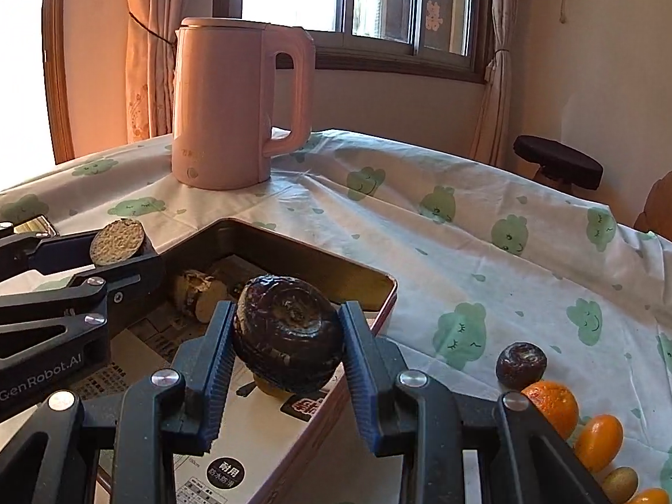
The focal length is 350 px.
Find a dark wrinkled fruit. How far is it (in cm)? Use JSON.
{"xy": [288, 338], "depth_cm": 9.8}
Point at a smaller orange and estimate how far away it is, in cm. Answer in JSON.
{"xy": [550, 397], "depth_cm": 13.9}
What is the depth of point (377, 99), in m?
1.522
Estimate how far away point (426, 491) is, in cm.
4.2
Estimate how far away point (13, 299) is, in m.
0.096
